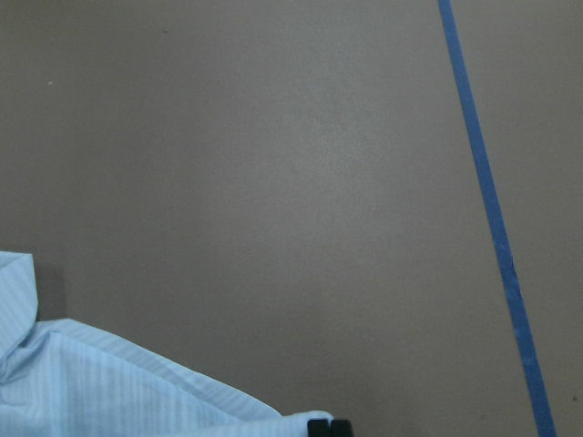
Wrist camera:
I need to know: is point (x=109, y=373) over 50 cm from the camera? True or false?
Answer: false
I need to know: is point (x=340, y=281) over 50 cm from the camera? True or false?
Answer: false
I need to know: is point (x=284, y=375) over 57 cm from the camera? True or false?
Answer: false
